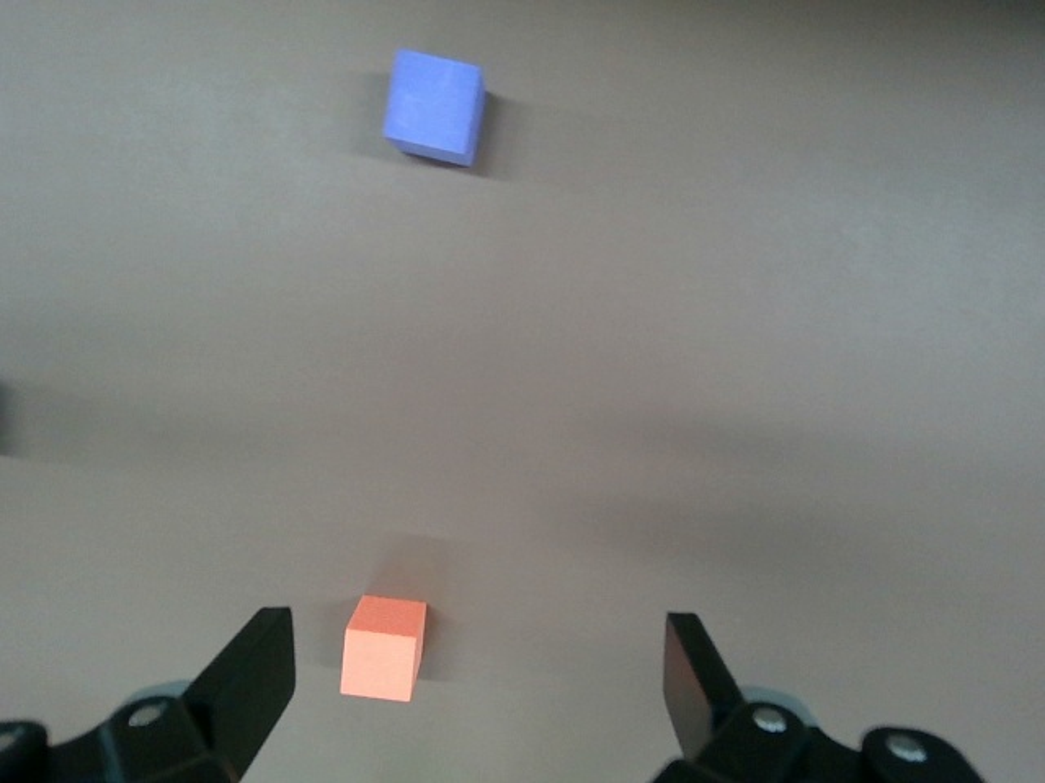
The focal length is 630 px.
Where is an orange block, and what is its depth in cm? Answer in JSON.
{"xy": [386, 646], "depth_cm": 53.0}
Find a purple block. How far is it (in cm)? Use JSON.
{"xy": [435, 105], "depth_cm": 44.3}
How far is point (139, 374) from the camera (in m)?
0.539
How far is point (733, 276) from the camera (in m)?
0.526
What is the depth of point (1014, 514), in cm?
57.3
